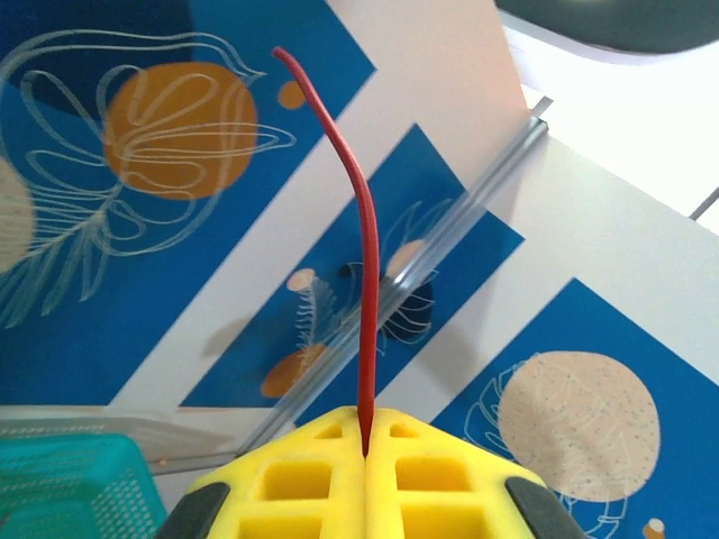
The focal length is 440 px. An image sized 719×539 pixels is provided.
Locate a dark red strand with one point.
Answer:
[370,281]

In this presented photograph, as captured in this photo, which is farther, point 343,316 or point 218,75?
point 343,316

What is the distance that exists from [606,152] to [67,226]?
2894mm

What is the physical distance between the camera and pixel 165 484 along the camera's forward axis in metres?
0.779

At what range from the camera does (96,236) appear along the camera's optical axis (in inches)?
18.75

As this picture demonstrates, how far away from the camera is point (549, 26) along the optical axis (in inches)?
94.41

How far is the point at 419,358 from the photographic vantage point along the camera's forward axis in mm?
873

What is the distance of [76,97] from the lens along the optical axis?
1.265 ft

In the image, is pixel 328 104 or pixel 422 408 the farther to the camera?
pixel 422 408

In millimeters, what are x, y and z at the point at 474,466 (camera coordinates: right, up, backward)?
(18, -31, -68)

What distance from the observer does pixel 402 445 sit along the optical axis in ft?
0.244

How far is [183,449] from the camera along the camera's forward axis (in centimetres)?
85.9

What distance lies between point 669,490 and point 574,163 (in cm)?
55.0

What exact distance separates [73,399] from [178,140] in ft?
1.317

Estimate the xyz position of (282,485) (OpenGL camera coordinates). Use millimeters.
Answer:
(-13, -37, -74)

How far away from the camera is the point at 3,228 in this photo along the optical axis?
417 millimetres

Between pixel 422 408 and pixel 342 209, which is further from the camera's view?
pixel 422 408

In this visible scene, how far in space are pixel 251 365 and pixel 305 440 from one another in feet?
2.536
